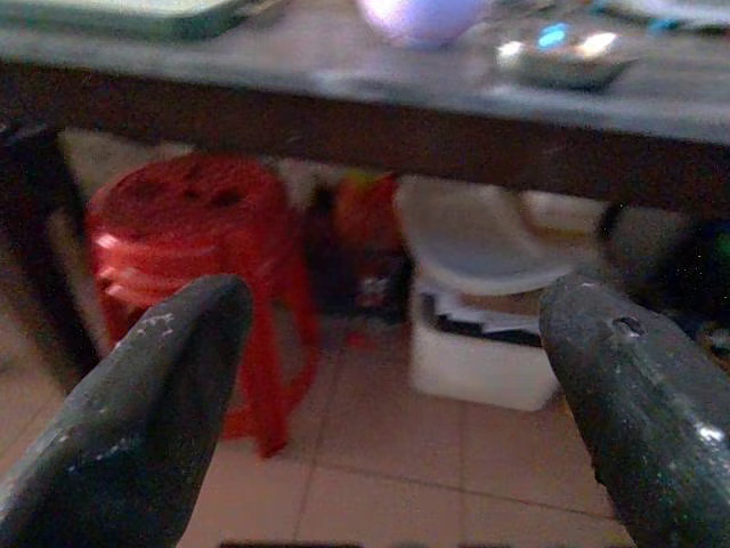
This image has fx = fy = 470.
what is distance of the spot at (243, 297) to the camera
9.6cm
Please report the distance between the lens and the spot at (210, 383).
7.7cm
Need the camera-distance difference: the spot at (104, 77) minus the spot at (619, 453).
32.2cm
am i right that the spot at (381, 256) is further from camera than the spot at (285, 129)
Yes
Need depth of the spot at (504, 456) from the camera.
91.2cm
